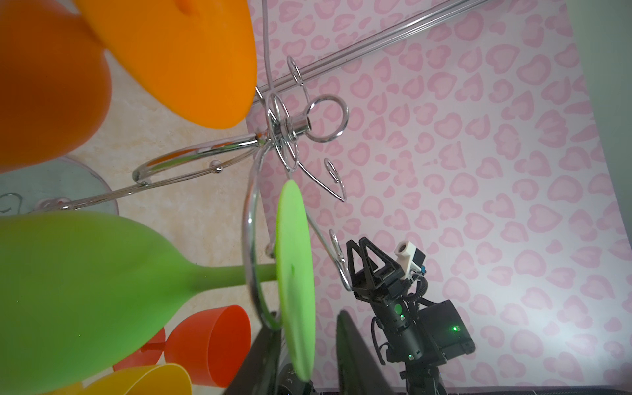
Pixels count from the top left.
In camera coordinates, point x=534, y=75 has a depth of 59.0 centimeters.
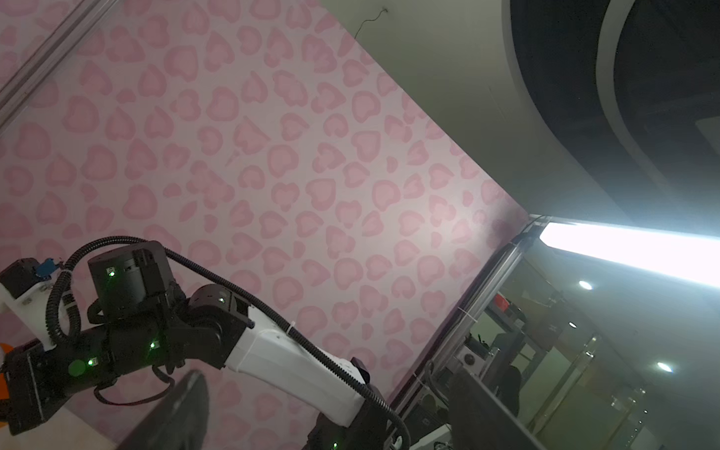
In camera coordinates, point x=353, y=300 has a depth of 81.1 centimeters.
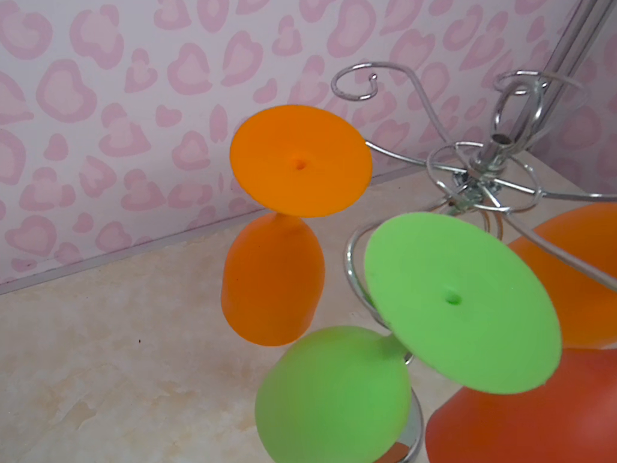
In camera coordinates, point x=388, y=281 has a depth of 17.0 centimeters.
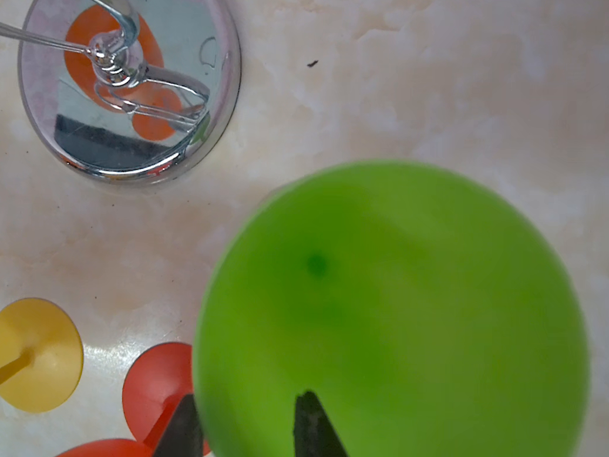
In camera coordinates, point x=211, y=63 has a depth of 22.9 centimeters.
